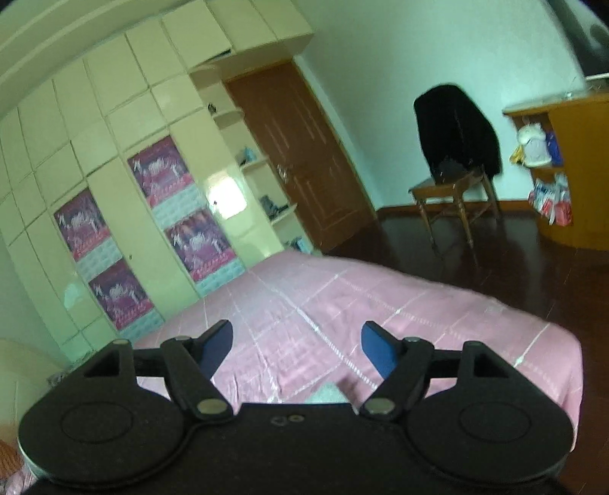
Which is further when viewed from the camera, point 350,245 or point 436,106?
point 350,245

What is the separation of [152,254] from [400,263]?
6.306 feet

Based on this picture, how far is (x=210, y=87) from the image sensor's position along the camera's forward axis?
2.440m

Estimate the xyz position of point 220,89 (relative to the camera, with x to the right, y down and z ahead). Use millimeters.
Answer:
(-778, -1734, 2495)

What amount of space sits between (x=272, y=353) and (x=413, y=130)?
2.309 m

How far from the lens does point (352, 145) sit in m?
3.025

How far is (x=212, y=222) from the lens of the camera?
2.181 meters

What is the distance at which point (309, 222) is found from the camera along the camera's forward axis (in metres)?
2.987

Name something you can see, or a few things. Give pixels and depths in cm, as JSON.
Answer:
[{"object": "pants", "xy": [327, 394], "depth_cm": 41.2}, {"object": "brown door", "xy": [301, 160], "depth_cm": 290.9}, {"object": "black jacket", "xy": [458, 157], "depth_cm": 168.7}]

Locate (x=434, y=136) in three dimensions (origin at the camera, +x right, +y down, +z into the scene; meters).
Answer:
(1.031, -0.890, 1.779)

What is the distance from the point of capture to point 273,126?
9.105 feet

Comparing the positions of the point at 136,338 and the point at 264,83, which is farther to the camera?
the point at 264,83

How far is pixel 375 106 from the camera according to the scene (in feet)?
7.805

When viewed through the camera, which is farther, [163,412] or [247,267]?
[247,267]

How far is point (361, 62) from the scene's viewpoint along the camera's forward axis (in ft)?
7.025

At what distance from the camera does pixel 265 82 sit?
8.857 feet

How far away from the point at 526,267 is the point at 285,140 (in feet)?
8.301

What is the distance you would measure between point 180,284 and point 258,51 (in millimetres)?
2344
